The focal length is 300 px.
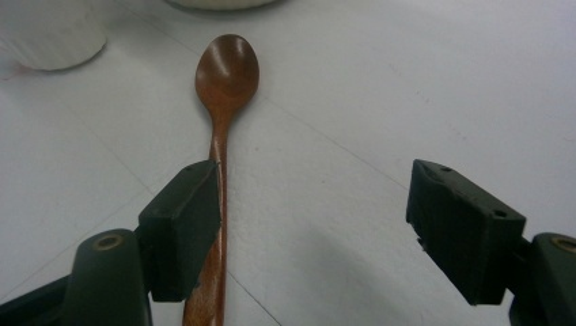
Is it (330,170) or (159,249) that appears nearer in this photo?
(159,249)

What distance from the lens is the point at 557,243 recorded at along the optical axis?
0.061 meters

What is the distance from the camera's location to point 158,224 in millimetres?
66

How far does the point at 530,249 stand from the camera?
0.064 meters

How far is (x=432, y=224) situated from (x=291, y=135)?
110 mm

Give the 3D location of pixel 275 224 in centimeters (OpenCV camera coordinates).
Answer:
(-0.6, 3.1, 14.8)

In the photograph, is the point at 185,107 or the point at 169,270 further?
the point at 185,107

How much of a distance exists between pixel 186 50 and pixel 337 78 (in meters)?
0.117

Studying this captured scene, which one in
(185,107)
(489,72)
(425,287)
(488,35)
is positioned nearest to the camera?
(425,287)

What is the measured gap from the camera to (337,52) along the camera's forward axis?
0.743 feet

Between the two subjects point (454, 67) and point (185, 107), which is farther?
point (454, 67)

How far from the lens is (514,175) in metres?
0.167

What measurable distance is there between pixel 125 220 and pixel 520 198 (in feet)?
0.686

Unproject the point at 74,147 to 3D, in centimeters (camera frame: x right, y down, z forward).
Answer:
(-12.6, -0.9, 17.4)

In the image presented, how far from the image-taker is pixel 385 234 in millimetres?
146

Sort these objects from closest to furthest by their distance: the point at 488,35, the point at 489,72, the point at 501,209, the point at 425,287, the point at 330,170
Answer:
1. the point at 501,209
2. the point at 425,287
3. the point at 330,170
4. the point at 489,72
5. the point at 488,35

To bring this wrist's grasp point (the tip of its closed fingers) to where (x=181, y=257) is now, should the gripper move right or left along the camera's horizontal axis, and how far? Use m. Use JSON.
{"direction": "left", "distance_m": 0.034}

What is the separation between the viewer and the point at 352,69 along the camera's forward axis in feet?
0.706

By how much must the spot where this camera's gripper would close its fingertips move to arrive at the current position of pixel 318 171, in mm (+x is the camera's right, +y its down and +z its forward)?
(9, -1, 53)

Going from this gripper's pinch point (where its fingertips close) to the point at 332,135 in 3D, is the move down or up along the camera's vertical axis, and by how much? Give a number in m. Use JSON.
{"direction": "up", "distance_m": 0.023}

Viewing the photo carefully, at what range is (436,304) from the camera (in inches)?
5.04

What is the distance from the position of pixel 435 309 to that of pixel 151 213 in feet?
0.407

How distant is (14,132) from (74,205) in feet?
0.244

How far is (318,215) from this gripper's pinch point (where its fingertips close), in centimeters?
4.4

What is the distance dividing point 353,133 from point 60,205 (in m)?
0.166

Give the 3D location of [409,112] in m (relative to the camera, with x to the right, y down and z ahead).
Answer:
(0.080, -0.033, 0.192)

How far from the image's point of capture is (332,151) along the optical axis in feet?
0.568
